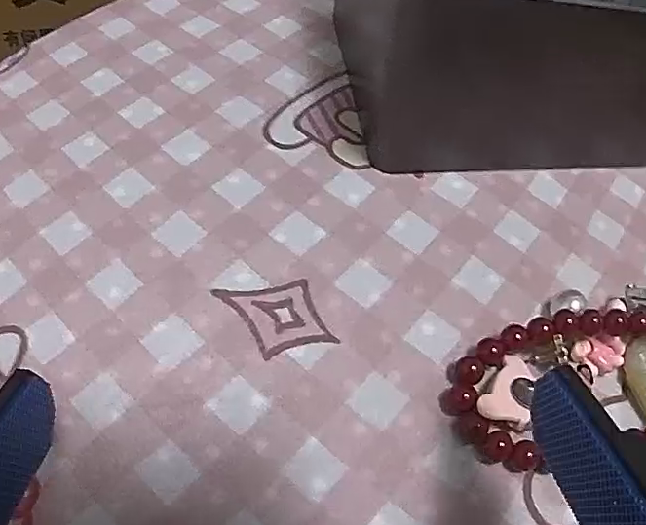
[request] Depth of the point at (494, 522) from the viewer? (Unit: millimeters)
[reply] ~133 mm
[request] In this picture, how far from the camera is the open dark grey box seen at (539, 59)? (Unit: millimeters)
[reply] ~157 mm
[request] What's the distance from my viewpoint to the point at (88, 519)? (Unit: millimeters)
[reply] ~124 mm
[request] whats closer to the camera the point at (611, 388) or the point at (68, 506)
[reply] The point at (68, 506)
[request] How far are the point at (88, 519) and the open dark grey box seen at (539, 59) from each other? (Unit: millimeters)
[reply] ~168 mm
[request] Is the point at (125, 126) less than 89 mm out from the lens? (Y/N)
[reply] N
